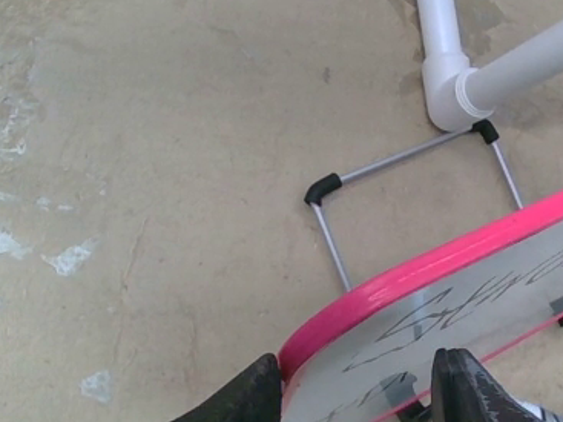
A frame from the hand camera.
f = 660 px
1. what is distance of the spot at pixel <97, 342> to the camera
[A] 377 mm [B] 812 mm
[A] 377 mm
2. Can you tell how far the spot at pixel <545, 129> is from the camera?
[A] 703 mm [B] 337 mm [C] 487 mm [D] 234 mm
[C] 487 mm
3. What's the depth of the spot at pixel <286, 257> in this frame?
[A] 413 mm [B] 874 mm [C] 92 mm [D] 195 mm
[A] 413 mm
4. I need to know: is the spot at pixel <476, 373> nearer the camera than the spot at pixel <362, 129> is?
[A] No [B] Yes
[B] Yes
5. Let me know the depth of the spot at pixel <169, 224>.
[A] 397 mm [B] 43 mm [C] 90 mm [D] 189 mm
[A] 397 mm
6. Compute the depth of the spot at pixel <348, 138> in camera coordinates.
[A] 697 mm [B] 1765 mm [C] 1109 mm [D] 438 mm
[D] 438 mm
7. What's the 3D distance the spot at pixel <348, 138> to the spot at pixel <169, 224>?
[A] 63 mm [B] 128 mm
[B] 128 mm
